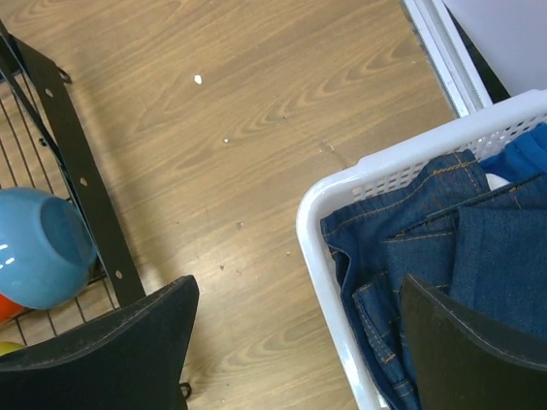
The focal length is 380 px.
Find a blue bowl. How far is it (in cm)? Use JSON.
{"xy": [48, 251], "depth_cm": 31.4}
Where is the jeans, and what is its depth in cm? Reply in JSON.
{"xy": [392, 235], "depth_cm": 30.1}
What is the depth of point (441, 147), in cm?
28.0
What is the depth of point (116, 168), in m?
0.413
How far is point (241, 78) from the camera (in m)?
0.401
